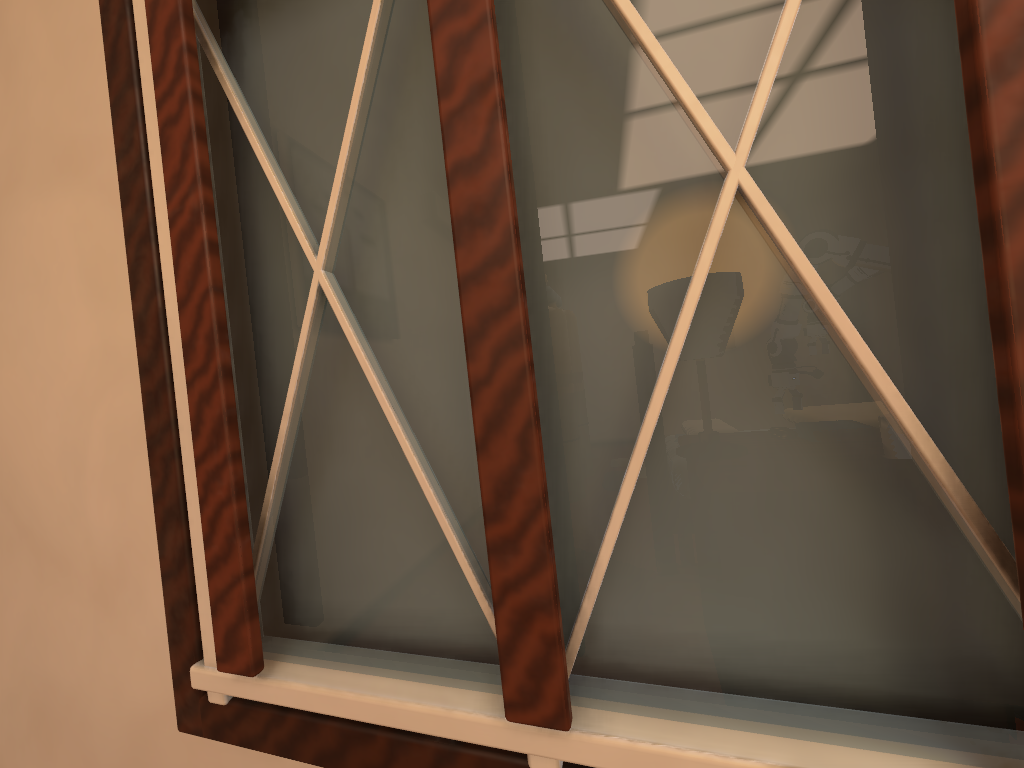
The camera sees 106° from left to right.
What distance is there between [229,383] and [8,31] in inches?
32.88

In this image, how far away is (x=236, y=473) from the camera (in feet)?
1.216

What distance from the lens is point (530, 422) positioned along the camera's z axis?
0.275m

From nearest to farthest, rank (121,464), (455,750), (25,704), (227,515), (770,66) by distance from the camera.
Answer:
(770,66) < (455,750) < (227,515) < (121,464) < (25,704)

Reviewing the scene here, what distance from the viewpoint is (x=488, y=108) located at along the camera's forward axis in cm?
27.7

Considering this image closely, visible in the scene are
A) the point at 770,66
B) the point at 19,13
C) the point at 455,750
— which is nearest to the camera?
the point at 770,66

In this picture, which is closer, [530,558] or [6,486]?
[530,558]

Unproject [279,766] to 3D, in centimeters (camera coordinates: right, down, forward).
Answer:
(-30.1, 49.5, 50.3)

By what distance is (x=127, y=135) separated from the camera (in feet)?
1.431

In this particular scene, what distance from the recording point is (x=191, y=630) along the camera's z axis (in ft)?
1.413

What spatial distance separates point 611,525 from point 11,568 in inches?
41.39

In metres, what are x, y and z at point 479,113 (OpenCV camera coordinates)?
(-0.023, -0.194, 0.279)

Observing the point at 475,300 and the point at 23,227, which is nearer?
the point at 475,300

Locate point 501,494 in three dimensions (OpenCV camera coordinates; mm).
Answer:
(-8, 81, 283)

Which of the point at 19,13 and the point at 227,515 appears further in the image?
the point at 19,13

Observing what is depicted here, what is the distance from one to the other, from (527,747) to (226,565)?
314 mm

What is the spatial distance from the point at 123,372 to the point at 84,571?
0.336 metres

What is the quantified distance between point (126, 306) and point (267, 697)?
560mm

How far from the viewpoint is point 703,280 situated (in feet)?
0.903

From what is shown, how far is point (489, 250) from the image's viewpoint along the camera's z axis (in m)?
0.280

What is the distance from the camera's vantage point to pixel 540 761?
30.7 cm

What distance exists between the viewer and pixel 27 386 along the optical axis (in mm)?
649

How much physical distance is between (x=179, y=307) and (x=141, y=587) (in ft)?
1.574
